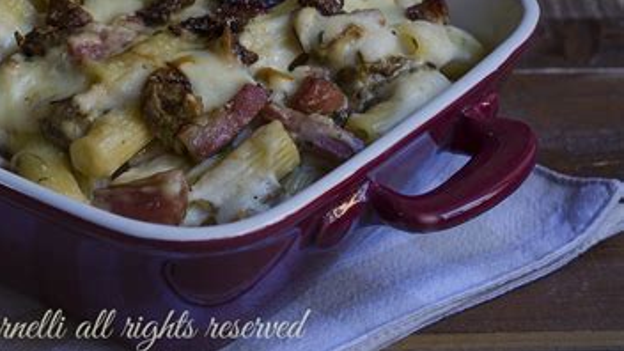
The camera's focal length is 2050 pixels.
what is distance of the prosciutto piece seen at (316,133) to the camera
Measure in cm. Answer in JSON.
Answer:
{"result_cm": 60.1}
Is the surface at (330,45) more distant from the camera than 200 centimeters? Answer in JSON.
Answer:
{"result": false}
Find out if the dish handle seen at (470,181) is farther than 30 centimeters from the camera
Answer in JSON.
Answer:
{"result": true}
20 centimeters — is the surface at (64,213) closer than that to the camera? Answer in JSON.
Answer:
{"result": false}
What's the depth of the surface at (516,270) in this frame (cm)? Answer in JSON.
Answer:
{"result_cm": 62.8}
Tell me if the surface at (128,55) is beyond 100 centimeters from the camera. Answer in JSON.
Answer:
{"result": false}
